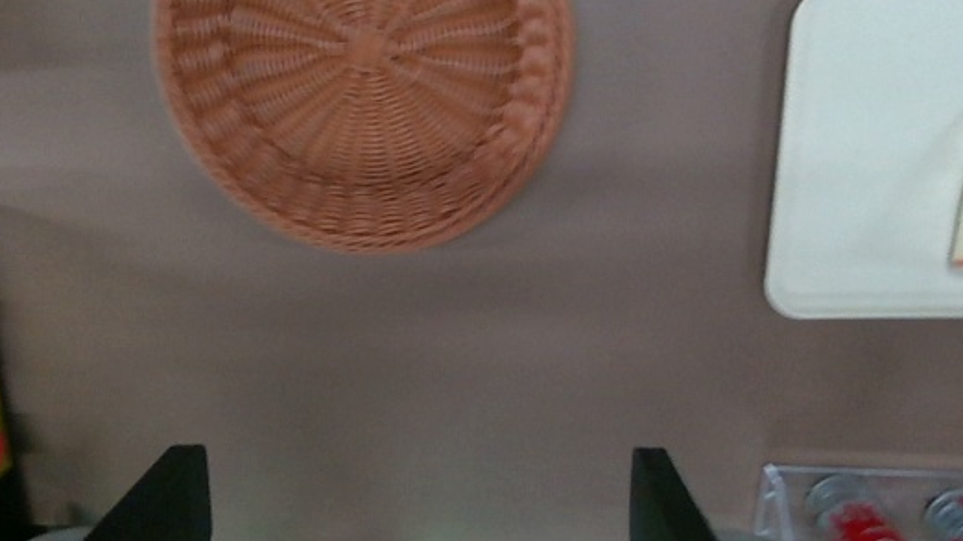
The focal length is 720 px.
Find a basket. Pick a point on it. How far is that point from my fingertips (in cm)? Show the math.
Where the fingertips would meet: at (426, 457), depth ~ 16.3 cm
Basket: at (366, 24), depth ~ 53.1 cm
Ahead = object depth - fingertip depth = 53.1 - 16.3 = 36.8 cm
Right of the fingertips ~ -7.2 cm
Down from the fingertips ~ -20.3 cm
Distance = sqrt(ahead**2 + right**2 + down**2) = sqrt(36.8**2 + (-7.2)**2 + (-20.3)**2) = 42.6 cm
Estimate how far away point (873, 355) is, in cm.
60.8
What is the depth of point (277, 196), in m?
0.55
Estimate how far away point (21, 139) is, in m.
0.58
